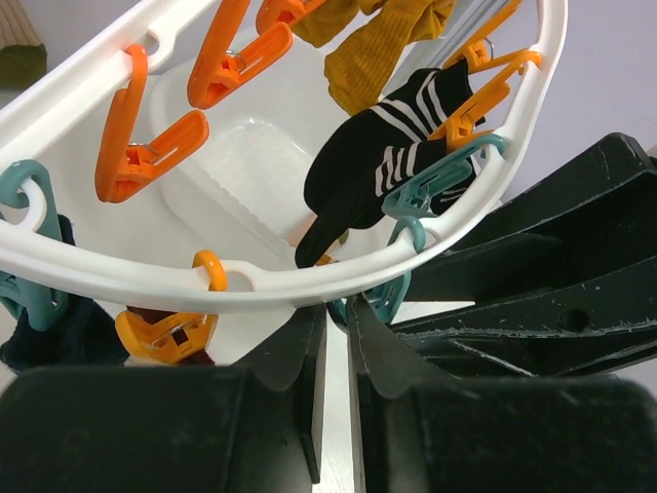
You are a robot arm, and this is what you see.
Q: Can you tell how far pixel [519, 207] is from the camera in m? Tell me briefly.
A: Depth: 0.157 metres.
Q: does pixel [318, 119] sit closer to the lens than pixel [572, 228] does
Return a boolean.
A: false
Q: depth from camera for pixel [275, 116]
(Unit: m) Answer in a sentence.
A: The depth is 0.606 metres.
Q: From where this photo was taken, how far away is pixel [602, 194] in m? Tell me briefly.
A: 0.140 metres or so.
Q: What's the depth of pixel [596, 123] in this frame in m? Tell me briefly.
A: Approximately 0.683 metres.
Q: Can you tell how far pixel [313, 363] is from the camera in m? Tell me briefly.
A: Roughly 0.083 metres.
